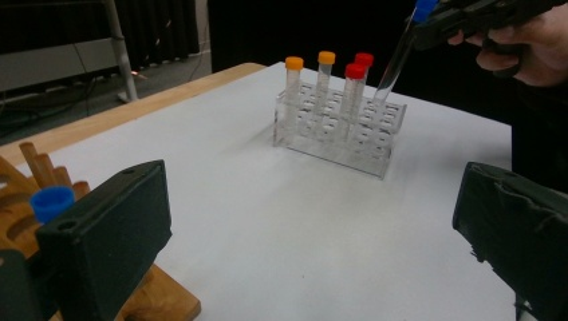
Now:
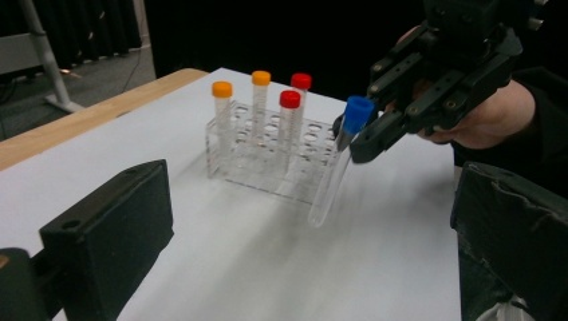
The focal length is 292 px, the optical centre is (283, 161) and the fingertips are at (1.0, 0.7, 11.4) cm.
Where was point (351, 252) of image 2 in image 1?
[405, 213]
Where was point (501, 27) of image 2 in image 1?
out of view
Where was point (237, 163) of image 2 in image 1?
[300, 134]
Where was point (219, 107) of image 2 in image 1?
[289, 81]
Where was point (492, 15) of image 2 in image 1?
out of view
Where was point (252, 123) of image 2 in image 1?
[315, 98]
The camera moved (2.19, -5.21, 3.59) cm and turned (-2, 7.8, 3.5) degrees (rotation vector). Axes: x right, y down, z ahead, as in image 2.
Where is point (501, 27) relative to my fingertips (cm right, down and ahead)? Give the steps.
Same point in image 1: out of view, so can't triangulate
Estimated depth ≈ 18.5 cm
Right of the camera ≈ 14.0 cm
Down from the camera ≈ -8.6 cm
Offset = (right, down, depth) − fingertips = (14.0, -8.6, 18.5) − (1.0, 0.7, 11.4) = (13.0, -9.3, 7.1) cm
Between the fingers? no
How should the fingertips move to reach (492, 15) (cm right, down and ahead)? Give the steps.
Same point in image 1: out of view, so can't triangulate
Estimated depth ≈ 17.3 cm
Right of the camera ≈ 12.5 cm
Down from the camera ≈ -8.8 cm
Offset = (right, down, depth) − fingertips = (12.5, -8.8, 17.3) − (1.0, 0.7, 11.4) = (11.5, -9.5, 5.9) cm
Between the fingers? no
